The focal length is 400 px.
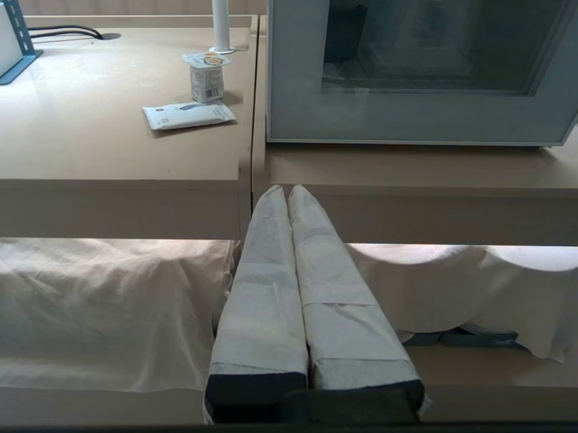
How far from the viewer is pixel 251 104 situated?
1.903 feet

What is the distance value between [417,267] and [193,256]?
0.416 m

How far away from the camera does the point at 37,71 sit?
720 millimetres

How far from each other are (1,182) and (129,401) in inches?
22.30

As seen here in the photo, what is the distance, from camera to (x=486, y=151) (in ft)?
1.781

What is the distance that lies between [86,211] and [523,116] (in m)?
0.553

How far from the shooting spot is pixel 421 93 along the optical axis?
48.9 cm

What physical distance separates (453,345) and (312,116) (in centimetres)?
63.9

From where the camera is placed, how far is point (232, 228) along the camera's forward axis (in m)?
0.516

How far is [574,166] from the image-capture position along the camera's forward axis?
0.529 metres

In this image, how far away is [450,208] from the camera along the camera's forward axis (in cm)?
50.2

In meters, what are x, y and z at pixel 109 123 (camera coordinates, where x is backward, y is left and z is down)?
(-0.563, 0.264, -0.137)

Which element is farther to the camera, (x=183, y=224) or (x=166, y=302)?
(x=166, y=302)

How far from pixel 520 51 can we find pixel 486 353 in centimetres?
64.8

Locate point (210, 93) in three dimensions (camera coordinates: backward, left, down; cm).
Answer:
(-62.2, 12.6, -19.5)

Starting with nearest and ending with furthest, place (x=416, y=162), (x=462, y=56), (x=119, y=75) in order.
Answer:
(x=462, y=56)
(x=416, y=162)
(x=119, y=75)

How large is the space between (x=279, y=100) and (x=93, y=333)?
1.971 ft

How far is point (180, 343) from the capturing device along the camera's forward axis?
0.755 m

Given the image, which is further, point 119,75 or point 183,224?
point 119,75

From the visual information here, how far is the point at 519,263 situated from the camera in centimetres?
74.1

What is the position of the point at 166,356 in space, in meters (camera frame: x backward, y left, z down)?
(-0.765, 0.245, 0.280)

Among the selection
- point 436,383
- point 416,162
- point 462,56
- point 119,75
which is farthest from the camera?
point 436,383

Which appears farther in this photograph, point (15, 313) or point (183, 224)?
point (15, 313)
